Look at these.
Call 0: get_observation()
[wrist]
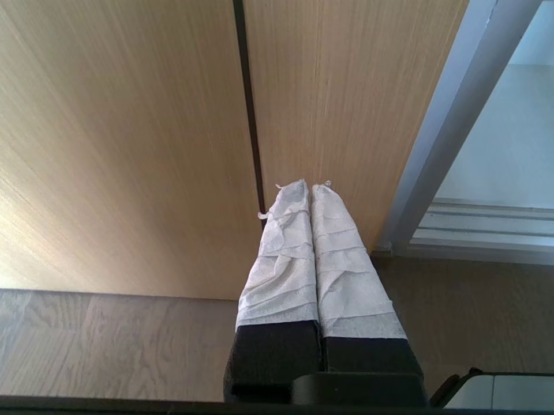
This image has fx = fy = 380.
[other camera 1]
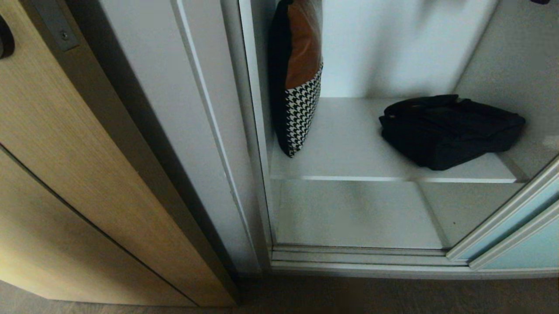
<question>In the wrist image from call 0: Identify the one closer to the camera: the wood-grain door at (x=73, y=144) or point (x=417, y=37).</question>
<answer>point (x=417, y=37)</answer>
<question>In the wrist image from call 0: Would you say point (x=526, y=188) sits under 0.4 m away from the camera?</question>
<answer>no</answer>
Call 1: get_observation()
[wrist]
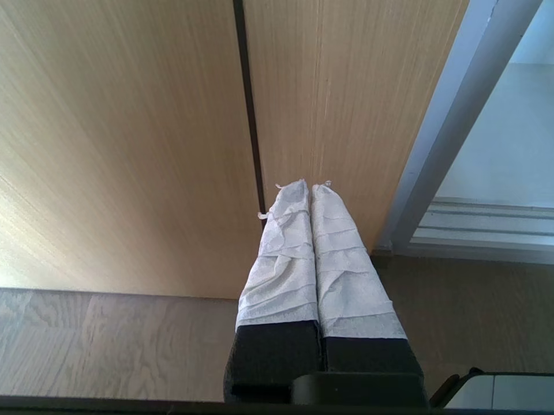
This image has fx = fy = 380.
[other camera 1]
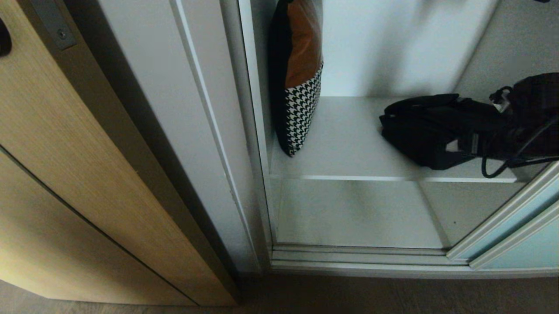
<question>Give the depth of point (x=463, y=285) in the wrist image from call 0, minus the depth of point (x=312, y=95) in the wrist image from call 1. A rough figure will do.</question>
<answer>0.45 m</answer>
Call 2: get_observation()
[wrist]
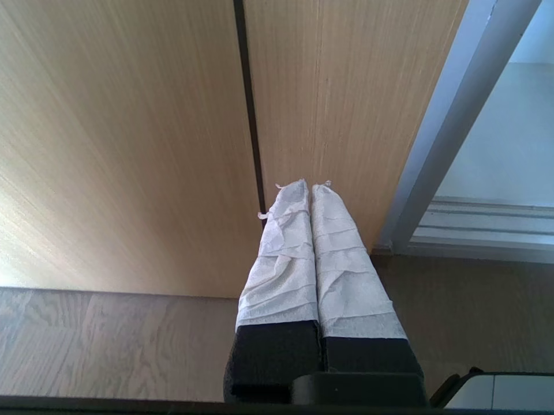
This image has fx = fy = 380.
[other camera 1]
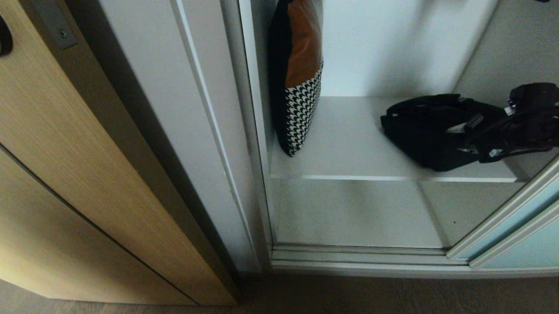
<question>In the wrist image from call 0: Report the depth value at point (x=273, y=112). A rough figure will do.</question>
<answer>0.34 m</answer>
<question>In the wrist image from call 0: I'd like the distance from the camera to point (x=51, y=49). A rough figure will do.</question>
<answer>0.30 m</answer>
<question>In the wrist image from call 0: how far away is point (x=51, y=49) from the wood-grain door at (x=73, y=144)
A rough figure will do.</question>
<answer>0.12 m</answer>
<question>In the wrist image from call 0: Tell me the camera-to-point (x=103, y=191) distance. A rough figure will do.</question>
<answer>0.46 m</answer>
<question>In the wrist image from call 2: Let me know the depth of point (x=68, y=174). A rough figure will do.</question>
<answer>0.44 m</answer>
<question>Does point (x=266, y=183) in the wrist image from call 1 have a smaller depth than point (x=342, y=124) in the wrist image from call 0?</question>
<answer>no</answer>
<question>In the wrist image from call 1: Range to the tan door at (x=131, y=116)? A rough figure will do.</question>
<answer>0.35 m</answer>
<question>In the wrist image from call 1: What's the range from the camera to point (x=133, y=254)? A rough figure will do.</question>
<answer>0.60 m</answer>
